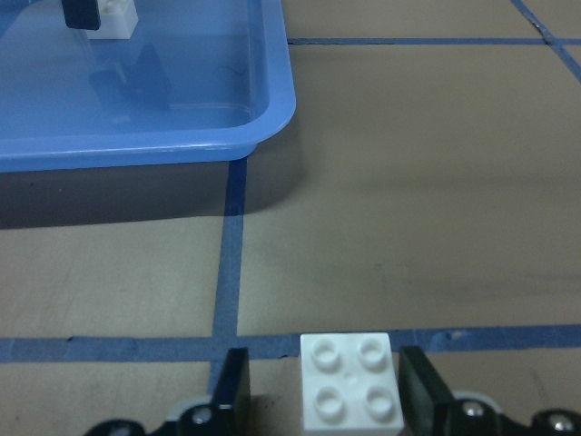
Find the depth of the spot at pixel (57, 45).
0.324 meters
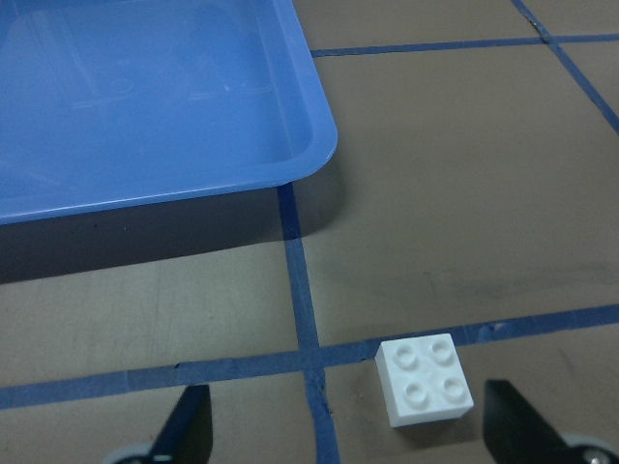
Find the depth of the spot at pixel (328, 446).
0.189 meters
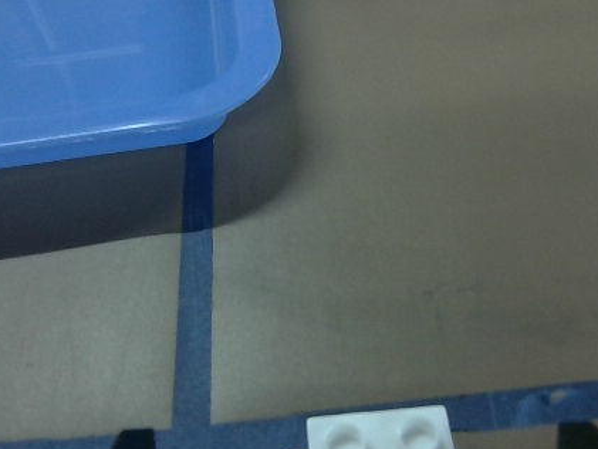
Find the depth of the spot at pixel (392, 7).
0.284 meters
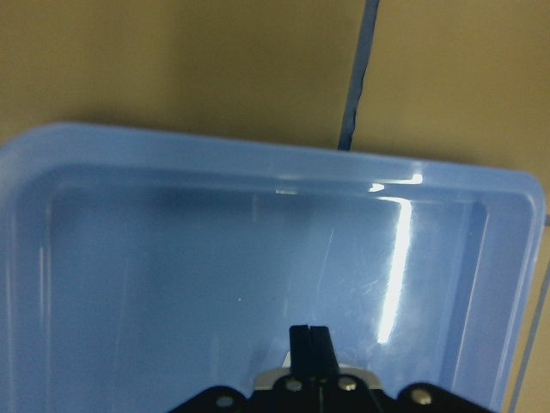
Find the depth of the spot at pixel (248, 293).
0.224 meters
